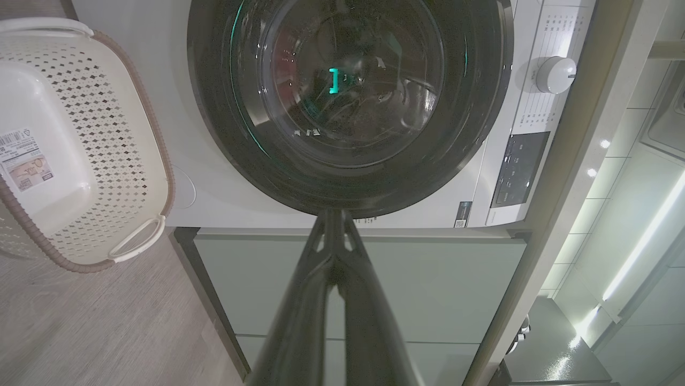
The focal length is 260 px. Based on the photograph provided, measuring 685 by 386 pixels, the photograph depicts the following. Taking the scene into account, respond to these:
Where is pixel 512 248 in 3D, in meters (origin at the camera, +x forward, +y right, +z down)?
(0.578, 0.384, 0.145)

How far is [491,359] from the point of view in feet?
2.548

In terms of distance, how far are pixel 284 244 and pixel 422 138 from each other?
0.393 m

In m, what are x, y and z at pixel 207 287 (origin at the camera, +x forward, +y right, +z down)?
(0.814, -0.420, 0.326)

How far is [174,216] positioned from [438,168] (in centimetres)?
60.2

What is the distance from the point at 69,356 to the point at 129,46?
556 millimetres

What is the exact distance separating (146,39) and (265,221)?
40.0 centimetres

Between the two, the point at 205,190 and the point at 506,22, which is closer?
the point at 506,22

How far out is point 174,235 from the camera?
27.65 inches

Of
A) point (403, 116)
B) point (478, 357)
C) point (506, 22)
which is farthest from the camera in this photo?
point (478, 357)

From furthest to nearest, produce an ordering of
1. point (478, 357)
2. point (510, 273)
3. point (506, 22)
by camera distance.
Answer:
point (478, 357) > point (510, 273) > point (506, 22)

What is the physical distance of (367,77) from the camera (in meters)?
0.446

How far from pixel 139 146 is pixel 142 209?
115mm

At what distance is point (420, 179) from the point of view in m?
0.470

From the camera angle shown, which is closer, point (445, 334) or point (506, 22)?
point (506, 22)

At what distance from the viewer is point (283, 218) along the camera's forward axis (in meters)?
0.579

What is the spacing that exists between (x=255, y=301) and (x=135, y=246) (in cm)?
45.4

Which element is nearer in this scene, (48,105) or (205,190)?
(48,105)

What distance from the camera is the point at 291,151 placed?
480mm

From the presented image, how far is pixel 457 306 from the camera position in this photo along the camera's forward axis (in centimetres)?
69.0

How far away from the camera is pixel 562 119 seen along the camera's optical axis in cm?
44.9

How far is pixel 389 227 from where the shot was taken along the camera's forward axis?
0.556 m

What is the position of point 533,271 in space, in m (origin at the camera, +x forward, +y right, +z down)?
(0.577, 0.433, 0.198)
